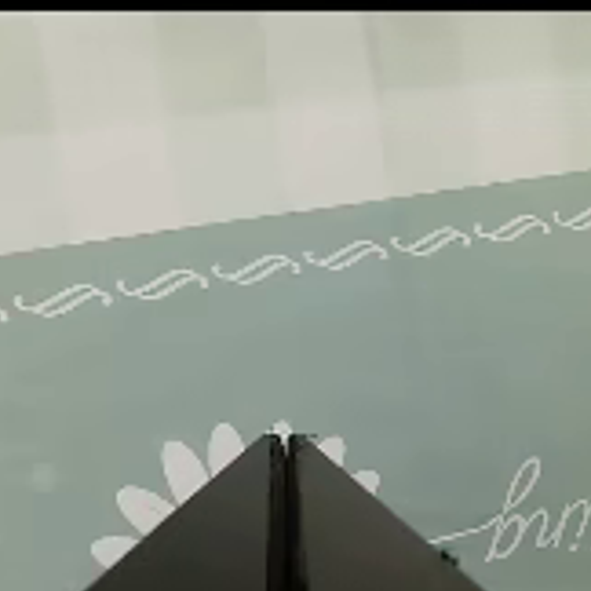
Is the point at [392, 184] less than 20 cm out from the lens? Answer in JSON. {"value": false}
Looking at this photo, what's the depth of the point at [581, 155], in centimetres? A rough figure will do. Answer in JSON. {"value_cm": 36}
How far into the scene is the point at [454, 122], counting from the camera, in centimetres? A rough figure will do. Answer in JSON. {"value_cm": 34}
